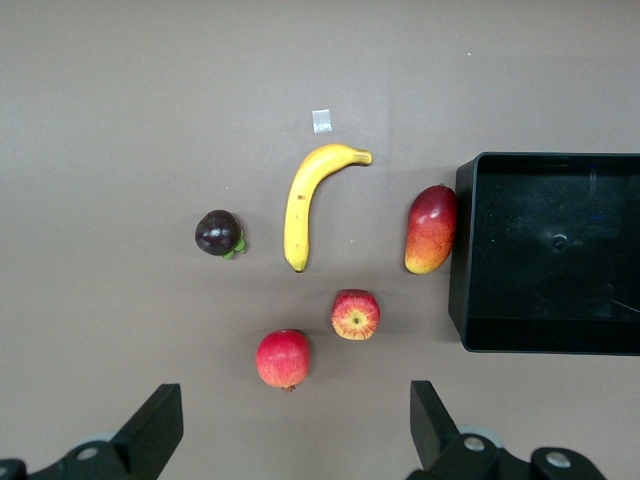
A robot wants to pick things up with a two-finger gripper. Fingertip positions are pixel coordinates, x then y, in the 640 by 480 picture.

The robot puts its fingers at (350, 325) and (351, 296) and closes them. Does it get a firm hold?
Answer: No

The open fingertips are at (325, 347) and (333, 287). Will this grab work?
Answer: No

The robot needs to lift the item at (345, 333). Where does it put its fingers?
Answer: [[324, 314], [386, 307]]

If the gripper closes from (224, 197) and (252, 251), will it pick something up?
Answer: No

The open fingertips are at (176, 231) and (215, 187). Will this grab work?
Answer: No

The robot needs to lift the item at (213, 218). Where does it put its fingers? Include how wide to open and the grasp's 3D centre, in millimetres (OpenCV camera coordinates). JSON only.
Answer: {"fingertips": [[208, 204], [235, 259]], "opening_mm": 83, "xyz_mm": [-139, -17, 536]}

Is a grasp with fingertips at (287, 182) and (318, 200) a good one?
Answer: Yes

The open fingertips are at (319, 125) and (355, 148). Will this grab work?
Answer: No

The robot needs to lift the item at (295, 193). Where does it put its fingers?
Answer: [[285, 183], [320, 205]]

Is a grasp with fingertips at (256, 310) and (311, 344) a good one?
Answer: No

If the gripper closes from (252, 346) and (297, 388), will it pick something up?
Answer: Yes

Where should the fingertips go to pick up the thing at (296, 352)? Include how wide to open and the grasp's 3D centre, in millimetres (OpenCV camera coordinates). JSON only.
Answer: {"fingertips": [[253, 347], [314, 366]], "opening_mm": 90, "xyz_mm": [-56, 160, 550]}

